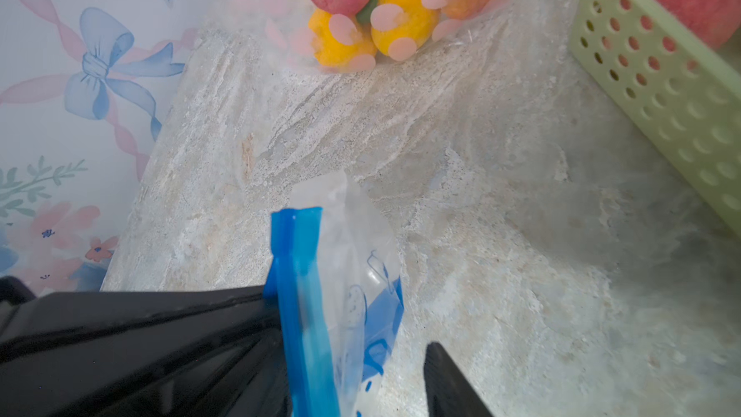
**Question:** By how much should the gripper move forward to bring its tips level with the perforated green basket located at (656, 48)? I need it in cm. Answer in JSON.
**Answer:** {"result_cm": 9.6}

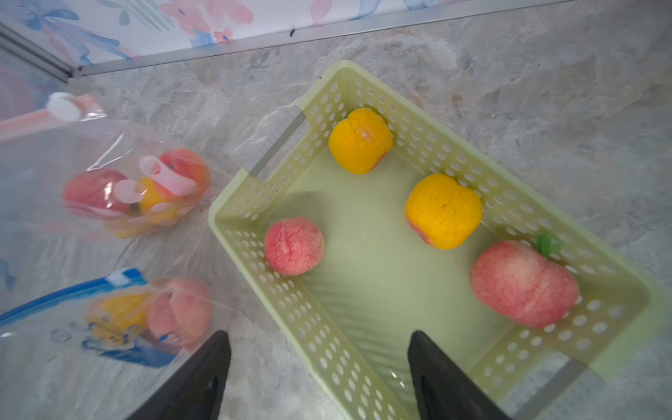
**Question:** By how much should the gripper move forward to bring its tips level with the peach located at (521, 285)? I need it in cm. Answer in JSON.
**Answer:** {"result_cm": 8.7}

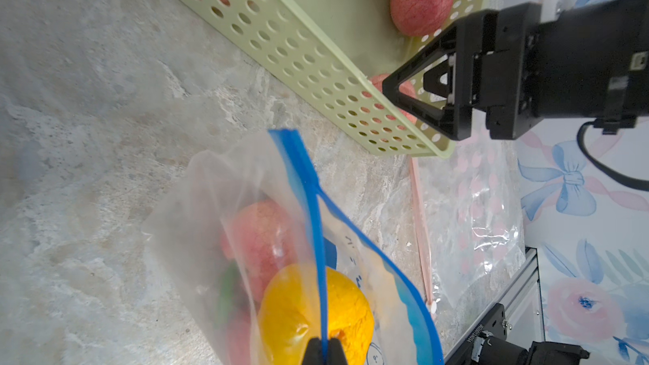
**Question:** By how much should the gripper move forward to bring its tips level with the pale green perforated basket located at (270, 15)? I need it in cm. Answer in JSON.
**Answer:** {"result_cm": 13.0}

